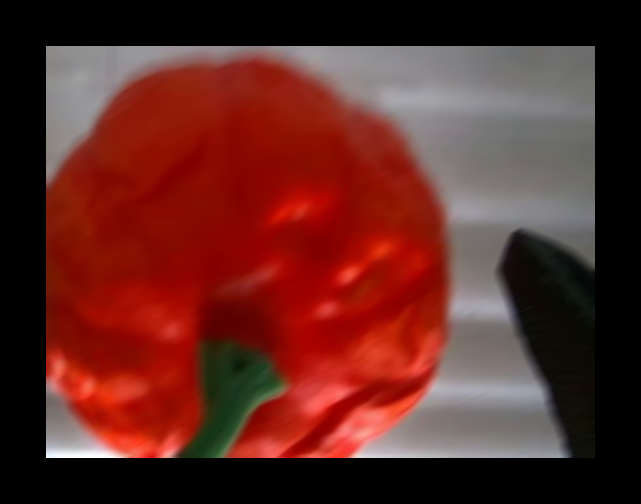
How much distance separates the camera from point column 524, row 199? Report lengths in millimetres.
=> 204 millimetres.
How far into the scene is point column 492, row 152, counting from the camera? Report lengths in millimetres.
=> 199 millimetres.
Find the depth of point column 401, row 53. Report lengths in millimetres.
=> 186 millimetres.
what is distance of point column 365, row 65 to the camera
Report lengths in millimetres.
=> 184 millimetres.
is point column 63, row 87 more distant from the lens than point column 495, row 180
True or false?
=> False.
